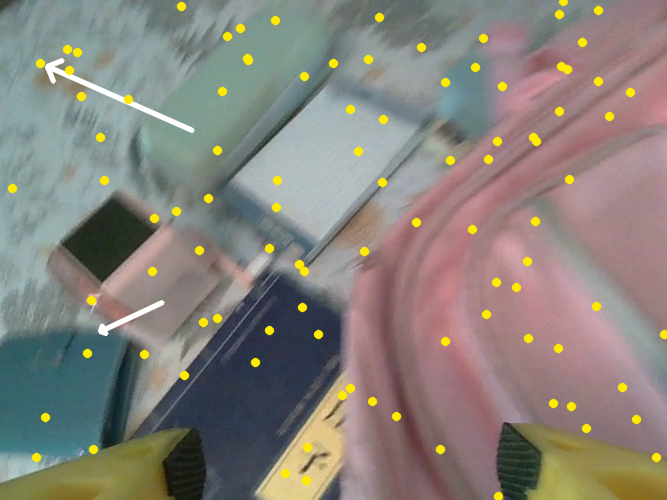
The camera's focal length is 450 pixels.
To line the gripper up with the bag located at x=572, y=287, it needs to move 86 millimetres to the right.
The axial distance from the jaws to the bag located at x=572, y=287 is 82 millimetres.
